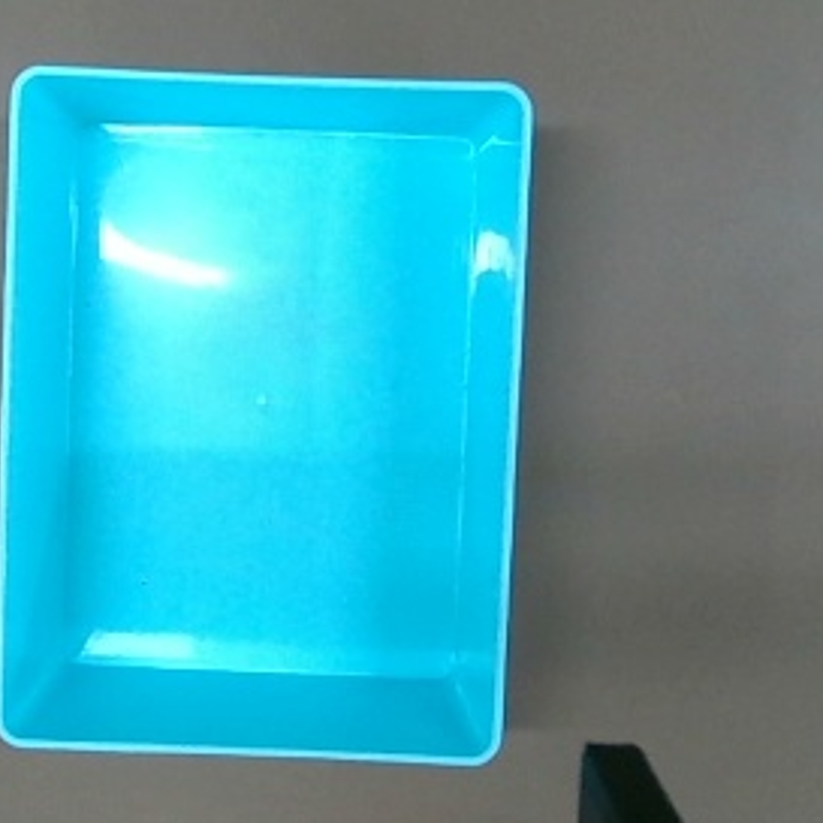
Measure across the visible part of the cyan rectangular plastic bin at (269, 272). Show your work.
Physical size ≈ 32.6 cm
Edges: (245, 752), (273, 80)
Size in the image = √((273 - 245)² + (752 - 80)²) = 673 px
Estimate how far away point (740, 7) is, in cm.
63.7
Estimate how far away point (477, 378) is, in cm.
62.5
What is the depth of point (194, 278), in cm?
64.3
